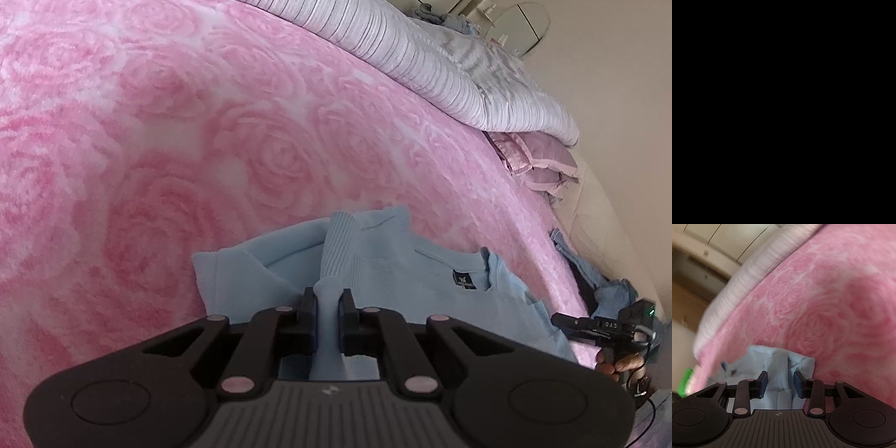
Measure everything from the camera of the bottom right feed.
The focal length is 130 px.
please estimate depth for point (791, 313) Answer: About 220 mm.
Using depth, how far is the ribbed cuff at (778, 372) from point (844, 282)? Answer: About 150 mm.
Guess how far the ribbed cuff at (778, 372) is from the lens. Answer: About 134 mm.
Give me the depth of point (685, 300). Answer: About 1542 mm.
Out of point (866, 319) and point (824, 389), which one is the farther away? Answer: Point (866, 319).
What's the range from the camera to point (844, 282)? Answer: About 158 mm.
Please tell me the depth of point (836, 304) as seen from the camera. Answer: About 153 mm.
